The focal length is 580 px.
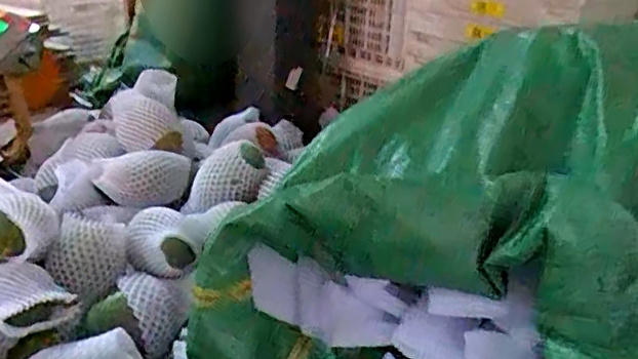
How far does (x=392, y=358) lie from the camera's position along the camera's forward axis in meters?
0.729

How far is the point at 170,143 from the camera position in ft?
3.792

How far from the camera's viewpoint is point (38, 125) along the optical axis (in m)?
1.491

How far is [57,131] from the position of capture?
4.884ft

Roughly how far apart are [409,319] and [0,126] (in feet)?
4.153

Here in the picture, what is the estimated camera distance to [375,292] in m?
0.730

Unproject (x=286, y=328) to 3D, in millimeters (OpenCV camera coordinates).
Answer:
(-42, 194, 751)

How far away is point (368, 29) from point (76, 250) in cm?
85.3

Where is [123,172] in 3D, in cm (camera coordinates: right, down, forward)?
(-35.7, -1.2, 105.7)

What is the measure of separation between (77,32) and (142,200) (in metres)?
1.650

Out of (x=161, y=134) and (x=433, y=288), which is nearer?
(x=433, y=288)

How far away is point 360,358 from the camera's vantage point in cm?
74.4

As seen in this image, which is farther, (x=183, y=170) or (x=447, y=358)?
(x=183, y=170)

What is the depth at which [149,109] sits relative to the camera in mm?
1227

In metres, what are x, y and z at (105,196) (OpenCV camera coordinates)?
(-0.392, 0.031, 1.060)

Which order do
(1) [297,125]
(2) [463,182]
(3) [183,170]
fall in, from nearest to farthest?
(2) [463,182]
(3) [183,170]
(1) [297,125]

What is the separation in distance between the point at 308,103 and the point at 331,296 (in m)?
0.760

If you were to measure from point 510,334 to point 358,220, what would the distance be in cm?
21.7

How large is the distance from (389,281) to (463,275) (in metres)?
0.093

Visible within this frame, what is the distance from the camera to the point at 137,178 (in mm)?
1061

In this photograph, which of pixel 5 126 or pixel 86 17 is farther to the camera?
pixel 86 17

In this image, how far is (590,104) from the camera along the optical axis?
0.731 metres

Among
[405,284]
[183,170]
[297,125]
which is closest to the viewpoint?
[405,284]
